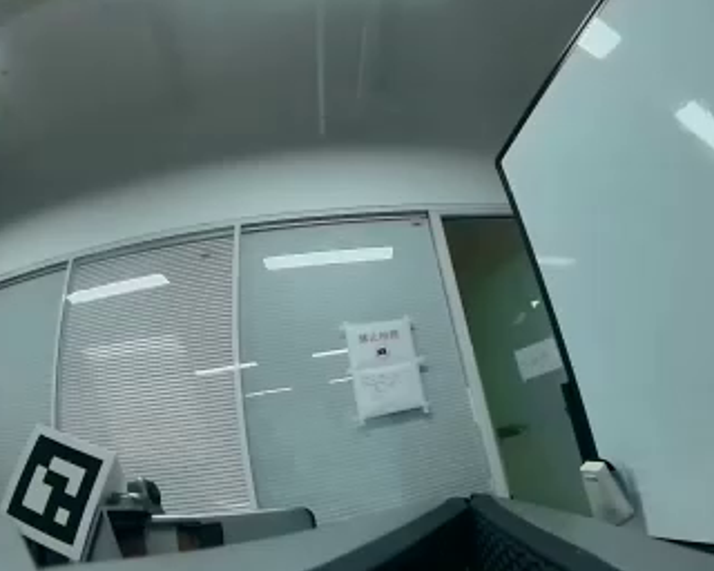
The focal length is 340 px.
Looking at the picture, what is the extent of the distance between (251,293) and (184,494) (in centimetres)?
99.8

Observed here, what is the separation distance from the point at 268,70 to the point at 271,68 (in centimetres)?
2.2

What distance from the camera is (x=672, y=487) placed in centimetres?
29.2

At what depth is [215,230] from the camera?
77.68 inches

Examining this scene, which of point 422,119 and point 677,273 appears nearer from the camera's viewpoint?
point 677,273

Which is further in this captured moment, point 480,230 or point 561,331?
point 480,230

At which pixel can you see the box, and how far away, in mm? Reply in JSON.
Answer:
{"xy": [608, 489], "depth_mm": 366}

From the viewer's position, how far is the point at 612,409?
0.430 metres

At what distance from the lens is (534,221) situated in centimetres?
64.8

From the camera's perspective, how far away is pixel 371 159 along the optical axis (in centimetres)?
221.4

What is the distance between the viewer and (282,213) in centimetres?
198.9

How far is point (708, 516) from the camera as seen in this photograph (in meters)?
0.223

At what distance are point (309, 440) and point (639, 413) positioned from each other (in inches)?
53.84

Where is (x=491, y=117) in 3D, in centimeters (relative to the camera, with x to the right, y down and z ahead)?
(98.2, -138.5, 246.7)

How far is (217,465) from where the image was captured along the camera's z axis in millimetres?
1438

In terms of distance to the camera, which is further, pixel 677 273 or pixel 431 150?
pixel 431 150

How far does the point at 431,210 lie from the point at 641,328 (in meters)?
1.684

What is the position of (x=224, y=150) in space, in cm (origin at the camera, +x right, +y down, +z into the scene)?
(-89.7, -88.5, 229.0)
